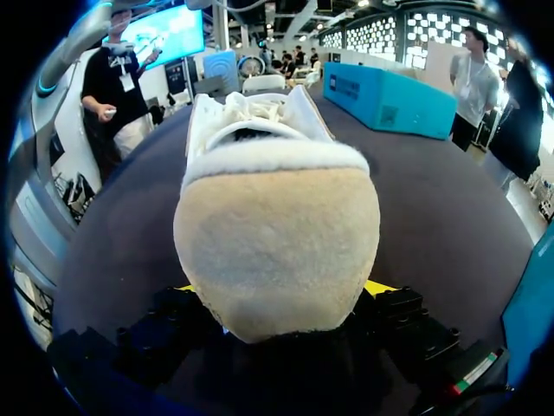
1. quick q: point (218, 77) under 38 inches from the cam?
Nope
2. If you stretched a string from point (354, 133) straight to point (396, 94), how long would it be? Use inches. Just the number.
5.3
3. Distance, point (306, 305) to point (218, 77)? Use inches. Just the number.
123.3
